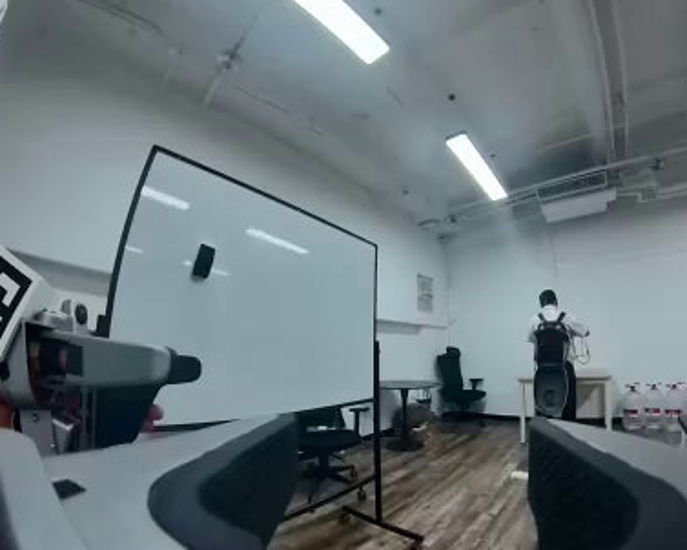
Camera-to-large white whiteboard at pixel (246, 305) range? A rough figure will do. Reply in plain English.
From the viewpoint of this photo, the large white whiteboard at pixel (246, 305) is 1.1 m away.
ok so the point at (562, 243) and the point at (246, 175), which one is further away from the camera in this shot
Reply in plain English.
Between the point at (562, 243) and the point at (246, 175), the object deeper in the scene is the point at (562, 243).
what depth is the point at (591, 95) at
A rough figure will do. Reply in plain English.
The point at (591, 95) sits 1.9 m from the camera.
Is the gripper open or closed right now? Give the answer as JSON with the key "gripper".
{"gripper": "open"}
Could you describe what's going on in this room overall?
This is a plain white-walled room with a wood-look floor, exposed ceiling pipes and long ceiling lights. A framed whiteboard on a stand fills much of the left side, with dark office chairs and a round table behind it. At the far end, someone facing away stands at a pale table near some large clear bottles, while parts of the gripper show in the foreground.
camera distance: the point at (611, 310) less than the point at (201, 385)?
Nope
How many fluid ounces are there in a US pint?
There are 16 US fluid ounces in a US pint.
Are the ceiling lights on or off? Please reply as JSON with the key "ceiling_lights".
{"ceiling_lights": "on"}
